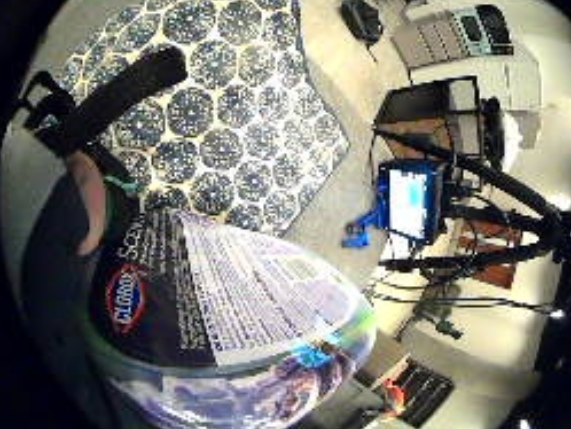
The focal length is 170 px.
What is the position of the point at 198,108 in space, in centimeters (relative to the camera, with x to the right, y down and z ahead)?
(-7.0, -7.8, 11.2)

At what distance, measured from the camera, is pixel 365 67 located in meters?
0.839

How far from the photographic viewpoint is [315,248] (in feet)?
0.753

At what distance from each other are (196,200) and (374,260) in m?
0.325

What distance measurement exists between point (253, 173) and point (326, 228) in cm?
12.6

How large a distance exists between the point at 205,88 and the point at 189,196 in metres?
0.085

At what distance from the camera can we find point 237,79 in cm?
11.6

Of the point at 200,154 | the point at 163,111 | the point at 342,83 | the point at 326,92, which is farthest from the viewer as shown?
the point at 342,83

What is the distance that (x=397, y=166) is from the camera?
0.226 meters

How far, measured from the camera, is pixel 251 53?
108 millimetres

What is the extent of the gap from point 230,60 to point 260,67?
30mm

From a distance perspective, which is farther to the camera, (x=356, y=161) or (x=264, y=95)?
(x=356, y=161)

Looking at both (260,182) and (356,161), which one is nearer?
(260,182)

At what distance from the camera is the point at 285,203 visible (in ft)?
0.604

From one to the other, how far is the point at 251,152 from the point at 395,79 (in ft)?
5.444

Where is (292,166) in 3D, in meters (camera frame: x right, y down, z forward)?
(0.007, -0.051, 0.179)

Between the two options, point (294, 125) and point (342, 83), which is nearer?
point (294, 125)

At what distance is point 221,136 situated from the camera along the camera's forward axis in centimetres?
13.4

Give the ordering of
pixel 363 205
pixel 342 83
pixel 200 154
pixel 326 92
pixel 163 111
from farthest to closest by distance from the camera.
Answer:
pixel 342 83, pixel 363 205, pixel 326 92, pixel 200 154, pixel 163 111

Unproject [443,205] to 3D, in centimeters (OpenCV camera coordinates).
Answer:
(23.6, -0.9, 19.4)

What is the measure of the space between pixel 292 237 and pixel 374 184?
0.542 feet

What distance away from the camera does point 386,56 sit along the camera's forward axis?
0.896 m

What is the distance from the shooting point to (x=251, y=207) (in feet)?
0.542
